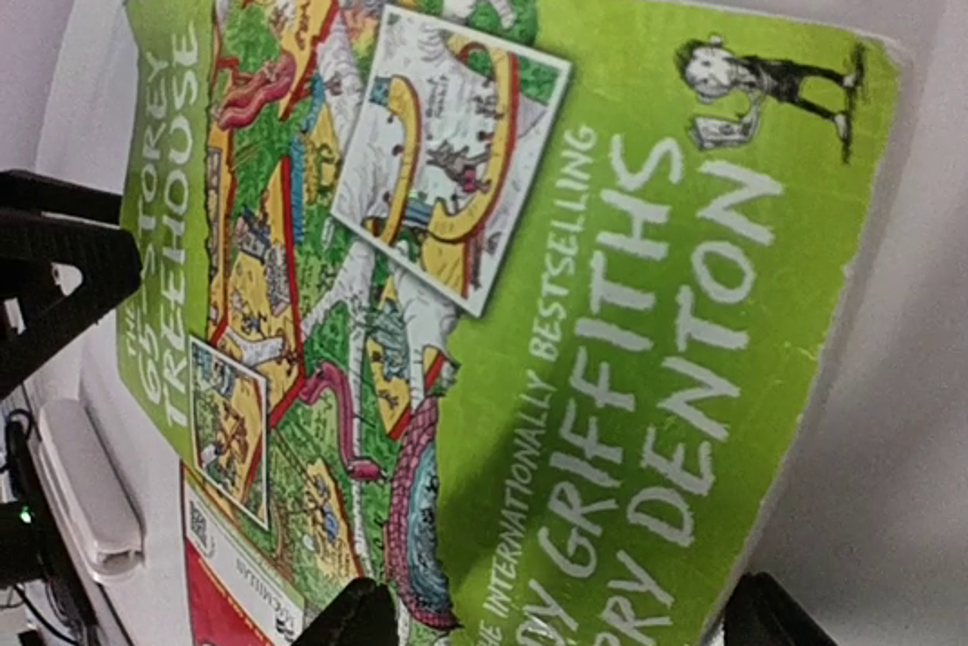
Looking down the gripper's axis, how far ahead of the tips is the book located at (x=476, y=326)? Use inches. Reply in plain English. The fingertips would draw level with the book located at (x=476, y=326) after a forward move of 0.7 in.
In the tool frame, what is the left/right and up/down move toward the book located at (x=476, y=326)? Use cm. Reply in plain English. To center the book located at (x=476, y=326) on the tool axis, the gripper moves 1.5 cm to the left and 4.2 cm up.
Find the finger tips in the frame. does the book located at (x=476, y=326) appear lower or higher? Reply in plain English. In the frame, the book located at (x=476, y=326) appears higher than the finger tips.
